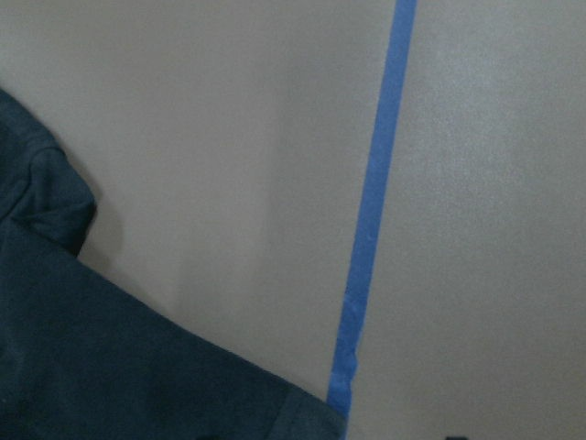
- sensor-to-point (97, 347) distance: 0.182 m.
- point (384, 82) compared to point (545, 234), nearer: Point (545, 234).
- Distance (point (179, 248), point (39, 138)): 0.099 m.
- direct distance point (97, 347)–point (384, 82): 0.176 m.
